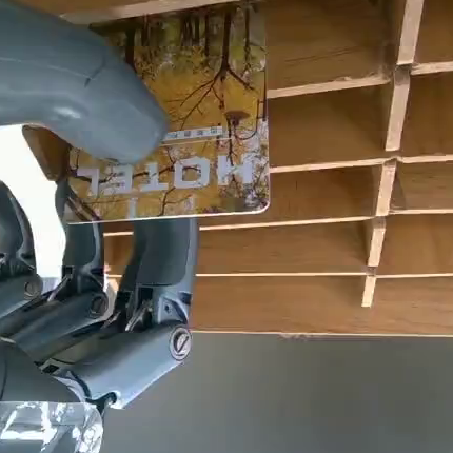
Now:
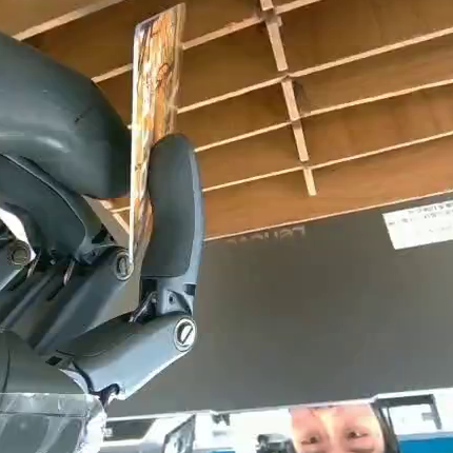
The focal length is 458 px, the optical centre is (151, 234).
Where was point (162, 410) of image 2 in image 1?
out of view
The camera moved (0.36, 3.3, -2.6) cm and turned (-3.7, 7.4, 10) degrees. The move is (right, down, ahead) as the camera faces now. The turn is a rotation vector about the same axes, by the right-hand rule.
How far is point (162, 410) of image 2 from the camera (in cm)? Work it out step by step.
Same point in image 1: out of view, so can't triangulate
Depth ≈ 32.0 cm
